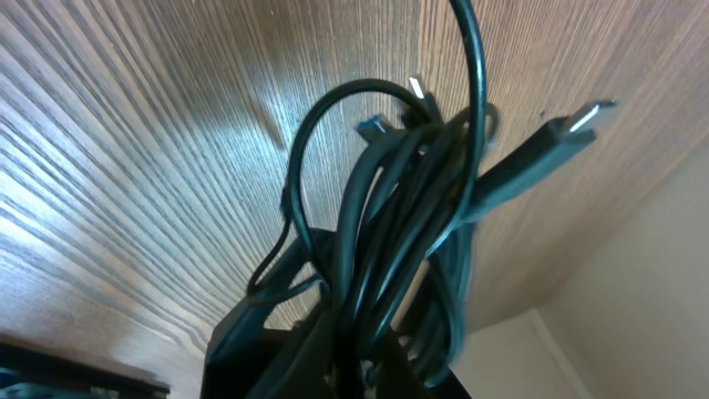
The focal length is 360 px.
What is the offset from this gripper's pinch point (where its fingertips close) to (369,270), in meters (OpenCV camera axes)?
(0.004, -0.017, -0.007)

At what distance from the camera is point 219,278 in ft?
1.04

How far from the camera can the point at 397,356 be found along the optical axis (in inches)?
2.65

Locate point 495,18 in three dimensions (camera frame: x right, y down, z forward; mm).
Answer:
(79, -102, 199)

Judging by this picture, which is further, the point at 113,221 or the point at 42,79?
the point at 113,221

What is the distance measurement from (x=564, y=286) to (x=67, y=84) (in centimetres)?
87.9

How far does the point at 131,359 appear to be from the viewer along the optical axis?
15.26 inches

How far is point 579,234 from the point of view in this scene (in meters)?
0.55

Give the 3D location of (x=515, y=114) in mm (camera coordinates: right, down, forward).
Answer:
(122, -65, 272)

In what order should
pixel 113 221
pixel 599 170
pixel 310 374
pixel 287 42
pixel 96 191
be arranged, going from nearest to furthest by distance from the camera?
pixel 310 374
pixel 287 42
pixel 96 191
pixel 113 221
pixel 599 170

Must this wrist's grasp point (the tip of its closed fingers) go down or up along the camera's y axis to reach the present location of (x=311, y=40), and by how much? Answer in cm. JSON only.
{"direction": "up", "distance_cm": 11.2}

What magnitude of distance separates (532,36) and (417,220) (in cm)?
19.0

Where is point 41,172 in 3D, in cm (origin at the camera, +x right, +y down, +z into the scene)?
(-16.1, -1.5, 18.2)

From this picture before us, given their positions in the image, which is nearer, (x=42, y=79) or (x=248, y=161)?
(x=42, y=79)

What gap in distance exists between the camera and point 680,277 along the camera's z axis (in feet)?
1.70

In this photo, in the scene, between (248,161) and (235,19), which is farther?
(248,161)

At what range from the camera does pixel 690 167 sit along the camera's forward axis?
45.9 centimetres

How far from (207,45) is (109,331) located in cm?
29.8

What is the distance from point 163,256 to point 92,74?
15.1 cm

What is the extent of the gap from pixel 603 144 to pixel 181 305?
0.44 meters

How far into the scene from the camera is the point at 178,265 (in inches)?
11.07

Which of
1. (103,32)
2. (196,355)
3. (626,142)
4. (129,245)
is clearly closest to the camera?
(103,32)

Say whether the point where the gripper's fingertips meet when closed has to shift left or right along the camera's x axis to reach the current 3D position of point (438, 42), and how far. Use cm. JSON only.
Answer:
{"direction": "right", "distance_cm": 4.7}

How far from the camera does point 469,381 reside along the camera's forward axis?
32.29 inches

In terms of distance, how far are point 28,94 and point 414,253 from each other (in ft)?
0.58

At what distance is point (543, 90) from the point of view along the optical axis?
0.855 ft

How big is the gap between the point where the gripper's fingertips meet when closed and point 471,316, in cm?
71.4
